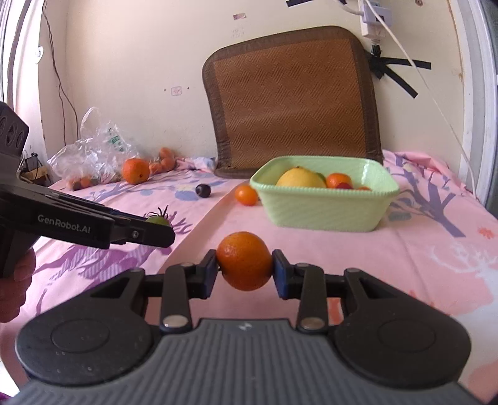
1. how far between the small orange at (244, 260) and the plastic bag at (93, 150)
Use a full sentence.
A straight line from the small orange to the plastic bag would be 63.9 cm long.
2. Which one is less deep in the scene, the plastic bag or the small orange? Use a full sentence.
Of the small orange and the plastic bag, the one nearer the lens is the small orange.
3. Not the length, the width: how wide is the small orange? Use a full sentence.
The physical width of the small orange comes out to 2.8 cm.
